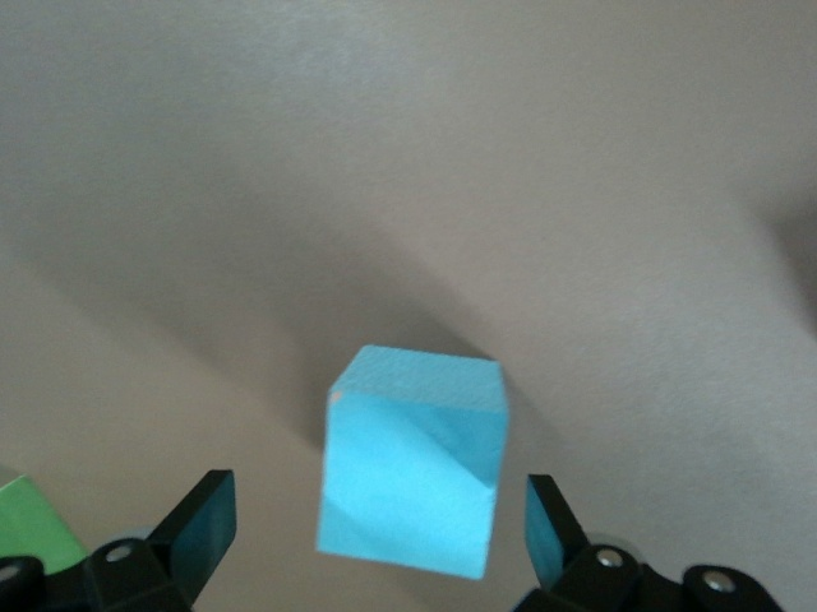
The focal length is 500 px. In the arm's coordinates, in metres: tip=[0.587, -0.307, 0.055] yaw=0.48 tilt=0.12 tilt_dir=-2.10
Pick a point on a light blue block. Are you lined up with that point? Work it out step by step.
Light blue block: at (411, 467)
Going straight down, the gripper lands at: (381, 496)
Error right in the image ≈ 0.010 m
Error up in the image ≈ 0.011 m
Image right, in the arm's axes = (cos(yaw), sin(yaw)) = (cos(0.48), sin(0.48)) = (0.887, 0.462)
Image up, in the arm's axes = (-sin(yaw), cos(yaw)) = (-0.462, 0.887)
Move = error right × image right + error up × image up = 0.010 × (0.887, 0.462) + 0.011 × (-0.462, 0.887) = (0.004, 0.014) m
Target = tip + move = (0.587, -0.307) + (0.004, 0.014) = (0.591, -0.293) m
Distance to move = √(0.004² + 0.014²) = 0.015 m
Lined up (within 0.02 m)? 0.015 < 0.02, so yes
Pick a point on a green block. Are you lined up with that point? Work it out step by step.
Green block: at (26, 524)
Going straight down, the gripper lands at: (381, 496)
Error right in the image ≈ -0.186 m
Error up in the image ≈ -0.051 m
Image right, in the arm's axes = (cos(yaw), sin(yaw)) = (cos(0.48), sin(0.48)) = (0.887, 0.462)
Image up, in the arm's axes = (-sin(yaw), cos(yaw)) = (-0.462, 0.887)
Move = error right × image right + error up × image up = -0.186 × (0.887, 0.462) + (-0.051) × (-0.462, 0.887) = (-0.141, -0.131) m
Target = tip + move = (0.587, -0.307) + (-0.141, -0.131) = (0.446, -0.438) m
Distance to move = √((-0.141)² + (-0.131)²) = 0.192 m
Lined up (within 0.02 m)? 0.192 ≥ 0.02, so no
